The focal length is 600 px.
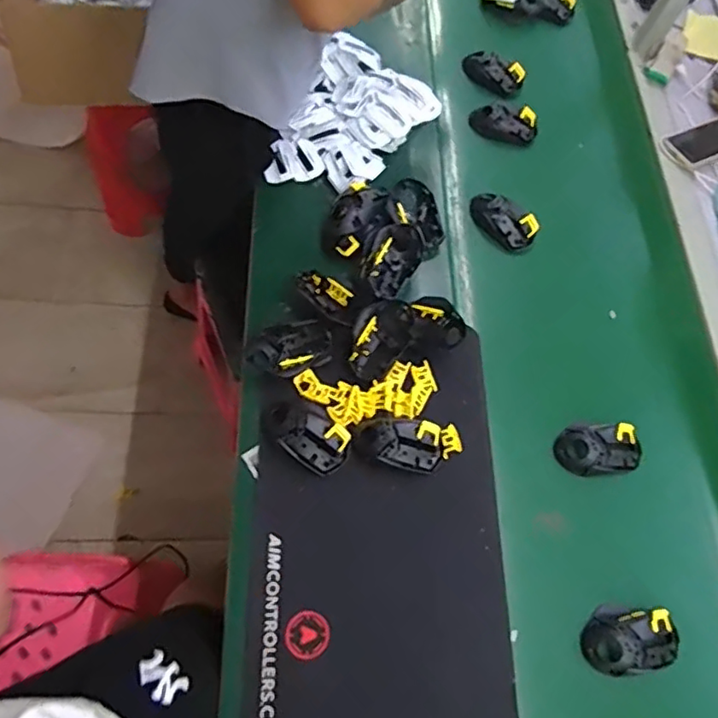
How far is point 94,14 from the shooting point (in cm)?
122.0

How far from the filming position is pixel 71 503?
1.45 m

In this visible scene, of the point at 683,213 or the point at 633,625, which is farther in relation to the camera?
the point at 683,213

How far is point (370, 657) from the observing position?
69.5cm

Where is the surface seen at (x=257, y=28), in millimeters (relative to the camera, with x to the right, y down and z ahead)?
(-133, -432, 778)

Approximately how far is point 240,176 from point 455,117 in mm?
422

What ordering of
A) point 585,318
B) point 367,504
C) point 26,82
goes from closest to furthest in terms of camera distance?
point 367,504 < point 585,318 < point 26,82

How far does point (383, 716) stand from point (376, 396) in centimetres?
36.9

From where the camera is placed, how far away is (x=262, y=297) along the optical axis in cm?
102.0

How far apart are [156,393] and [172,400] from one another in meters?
0.04

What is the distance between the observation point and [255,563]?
2.424 feet

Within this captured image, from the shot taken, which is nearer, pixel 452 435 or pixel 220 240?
pixel 452 435

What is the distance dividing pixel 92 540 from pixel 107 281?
736mm

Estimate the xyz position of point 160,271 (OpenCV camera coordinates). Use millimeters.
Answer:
(-568, -253, 1739)

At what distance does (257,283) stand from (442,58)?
0.58 metres

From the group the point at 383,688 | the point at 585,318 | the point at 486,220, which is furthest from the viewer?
the point at 585,318

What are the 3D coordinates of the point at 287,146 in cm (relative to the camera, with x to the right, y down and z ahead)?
(-11.7, -34.9, 98.2)

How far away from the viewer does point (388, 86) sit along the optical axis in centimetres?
103.4

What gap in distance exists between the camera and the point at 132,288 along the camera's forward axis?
5.715ft

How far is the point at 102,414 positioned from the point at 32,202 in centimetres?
77.6

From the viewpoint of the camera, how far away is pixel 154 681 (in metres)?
0.56

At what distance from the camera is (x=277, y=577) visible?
732mm

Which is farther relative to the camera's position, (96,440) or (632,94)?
(96,440)
